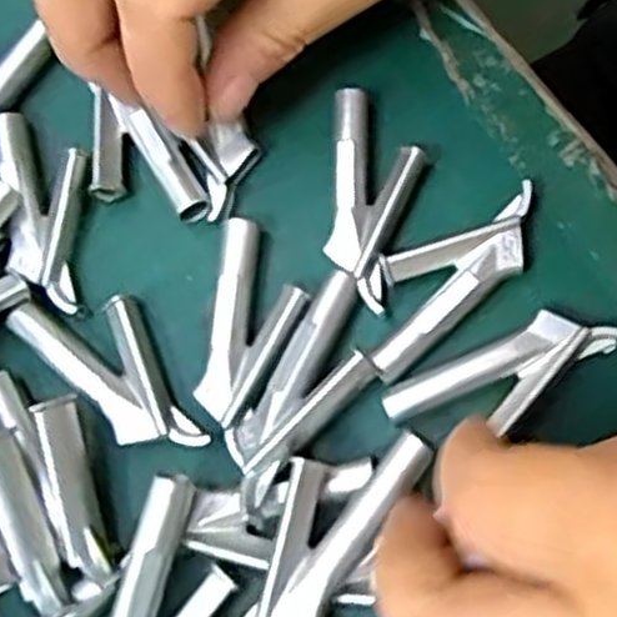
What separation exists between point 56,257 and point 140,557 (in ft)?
0.282

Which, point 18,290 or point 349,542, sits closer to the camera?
point 349,542

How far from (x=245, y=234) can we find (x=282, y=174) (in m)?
0.024

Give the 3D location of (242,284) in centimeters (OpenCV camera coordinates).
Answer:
(-1.7, -0.7, 26.6)

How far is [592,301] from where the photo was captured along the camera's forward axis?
250 millimetres

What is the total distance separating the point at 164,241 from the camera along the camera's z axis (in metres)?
0.281

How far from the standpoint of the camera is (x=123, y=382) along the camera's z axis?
0.267 m

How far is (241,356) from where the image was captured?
261 mm

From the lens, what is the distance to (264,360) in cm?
25.7

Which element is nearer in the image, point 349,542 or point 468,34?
point 349,542

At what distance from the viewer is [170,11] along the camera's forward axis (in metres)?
0.218

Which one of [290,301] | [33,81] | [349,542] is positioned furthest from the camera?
[33,81]

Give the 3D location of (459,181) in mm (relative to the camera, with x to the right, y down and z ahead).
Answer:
(43, -36, 263)

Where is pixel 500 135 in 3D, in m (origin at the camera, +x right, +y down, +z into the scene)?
(0.056, -0.050, 0.264)

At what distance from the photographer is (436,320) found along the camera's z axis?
249 millimetres

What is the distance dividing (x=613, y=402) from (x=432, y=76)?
0.358 ft

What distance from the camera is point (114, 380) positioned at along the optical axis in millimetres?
267

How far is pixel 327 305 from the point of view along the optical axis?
0.839ft

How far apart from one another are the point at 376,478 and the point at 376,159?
0.090 meters

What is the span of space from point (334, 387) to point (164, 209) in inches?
3.12

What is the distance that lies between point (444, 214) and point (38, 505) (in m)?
0.127

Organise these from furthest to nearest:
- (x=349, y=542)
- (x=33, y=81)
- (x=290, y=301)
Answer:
(x=33, y=81) → (x=290, y=301) → (x=349, y=542)
